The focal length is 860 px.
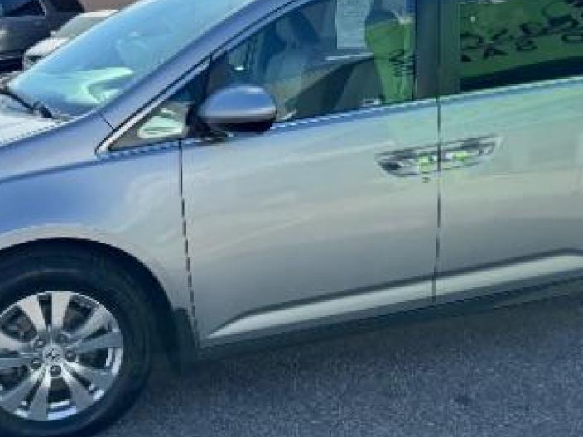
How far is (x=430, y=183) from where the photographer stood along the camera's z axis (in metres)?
3.61

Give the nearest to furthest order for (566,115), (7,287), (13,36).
(7,287) → (566,115) → (13,36)

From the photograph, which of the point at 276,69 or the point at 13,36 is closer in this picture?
the point at 276,69

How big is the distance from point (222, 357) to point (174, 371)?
348 mm

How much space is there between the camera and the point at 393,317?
376cm

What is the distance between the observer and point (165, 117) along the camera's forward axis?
327 centimetres

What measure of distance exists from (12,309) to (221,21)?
1.37 meters

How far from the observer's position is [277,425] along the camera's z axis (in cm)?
345

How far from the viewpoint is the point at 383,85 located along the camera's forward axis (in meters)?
3.57

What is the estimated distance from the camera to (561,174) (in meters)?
3.89

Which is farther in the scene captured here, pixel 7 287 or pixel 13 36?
pixel 13 36

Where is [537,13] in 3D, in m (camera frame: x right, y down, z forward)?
(1.10, -0.91, 3.92)

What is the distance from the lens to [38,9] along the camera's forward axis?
16571 mm

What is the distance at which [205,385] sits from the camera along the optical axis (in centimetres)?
380

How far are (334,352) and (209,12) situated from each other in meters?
1.66

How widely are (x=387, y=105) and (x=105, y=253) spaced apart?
4.19 ft

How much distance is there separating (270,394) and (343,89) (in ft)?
4.37

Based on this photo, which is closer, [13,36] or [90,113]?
[90,113]

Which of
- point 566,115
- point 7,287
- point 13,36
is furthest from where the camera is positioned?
point 13,36

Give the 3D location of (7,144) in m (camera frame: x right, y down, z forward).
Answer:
(-1.03, -0.27, 3.14)

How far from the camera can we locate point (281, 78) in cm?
347

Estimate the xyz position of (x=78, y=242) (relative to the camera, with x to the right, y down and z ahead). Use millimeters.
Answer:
(-792, 92, 3196)

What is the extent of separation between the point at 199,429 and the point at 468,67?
6.17ft
